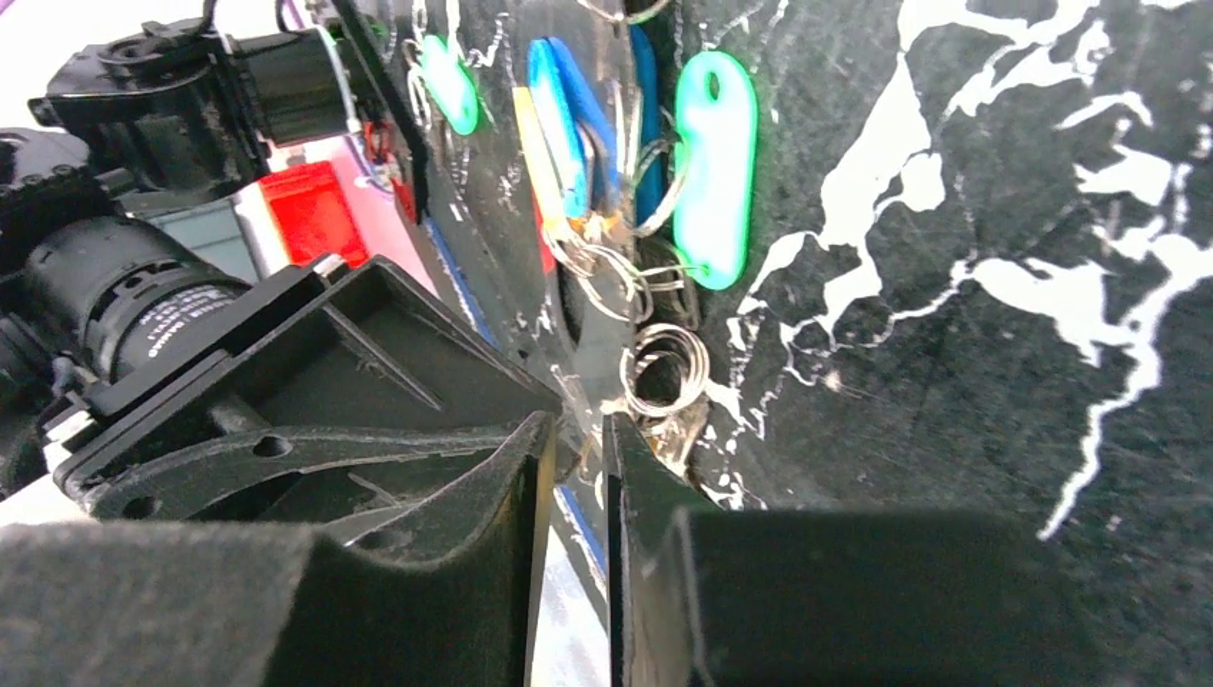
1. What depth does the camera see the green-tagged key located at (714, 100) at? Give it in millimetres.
120
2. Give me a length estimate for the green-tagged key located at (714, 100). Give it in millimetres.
49
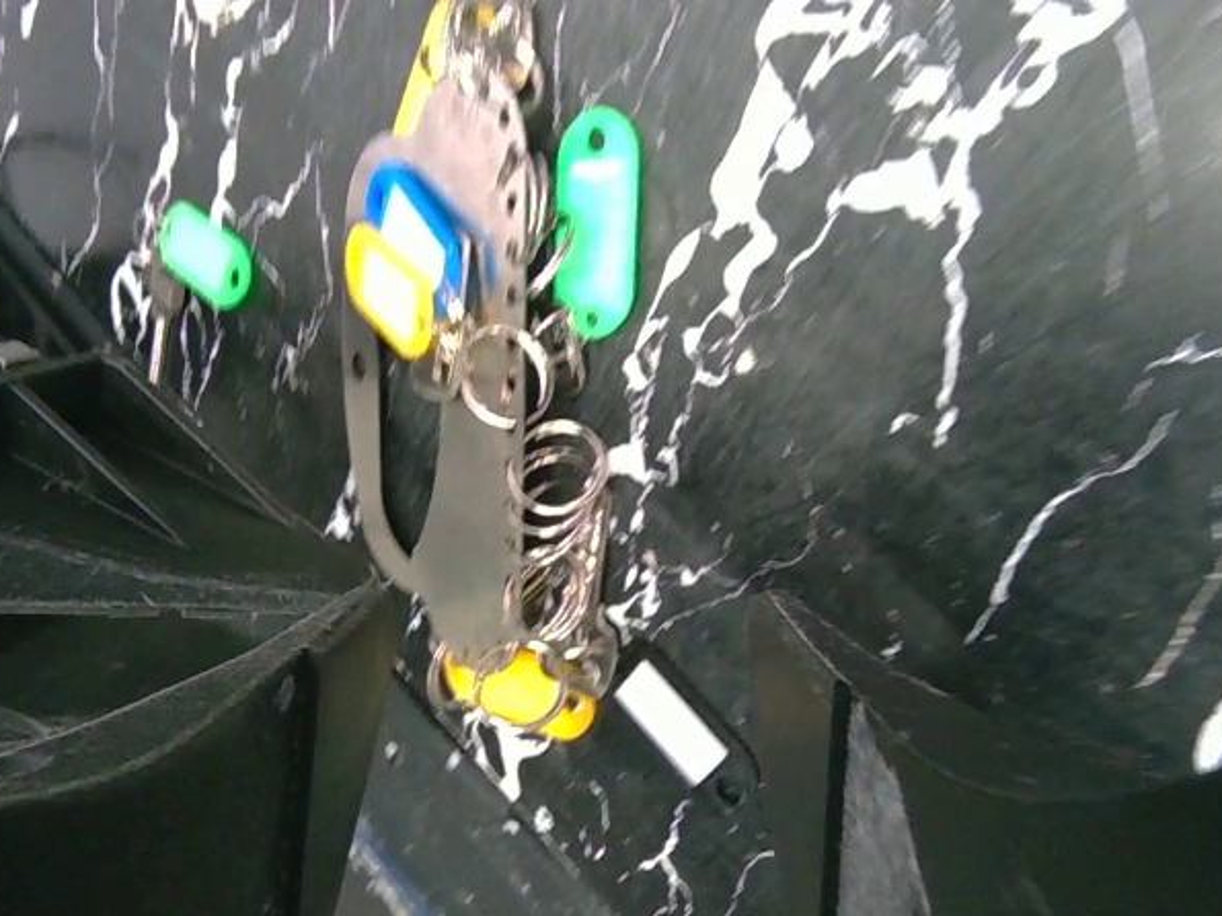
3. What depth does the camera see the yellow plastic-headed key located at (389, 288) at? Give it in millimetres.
223
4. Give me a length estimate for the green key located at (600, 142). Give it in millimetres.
50
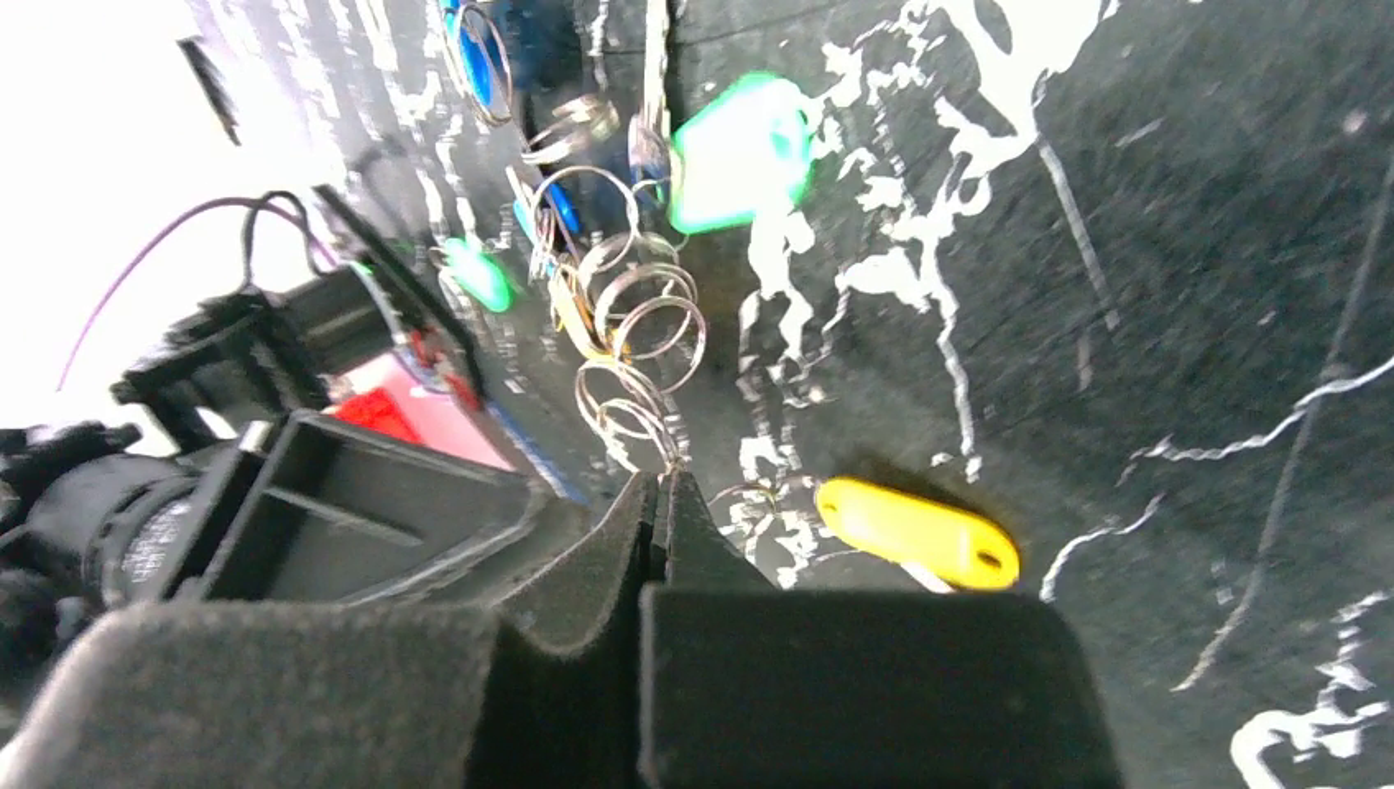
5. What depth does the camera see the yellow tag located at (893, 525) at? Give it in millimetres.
170
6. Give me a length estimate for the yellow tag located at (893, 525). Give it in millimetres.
54
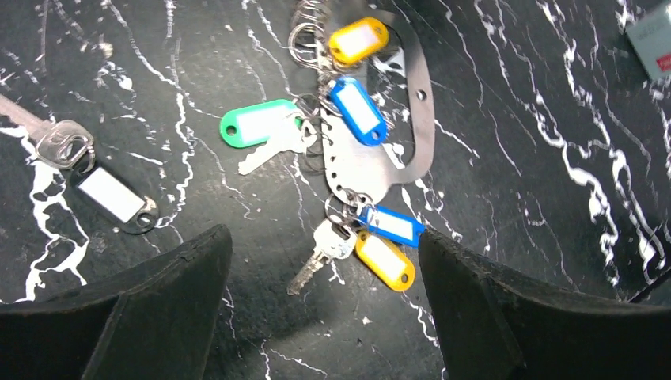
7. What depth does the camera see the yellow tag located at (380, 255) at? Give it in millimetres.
212
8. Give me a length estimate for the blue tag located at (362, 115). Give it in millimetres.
49
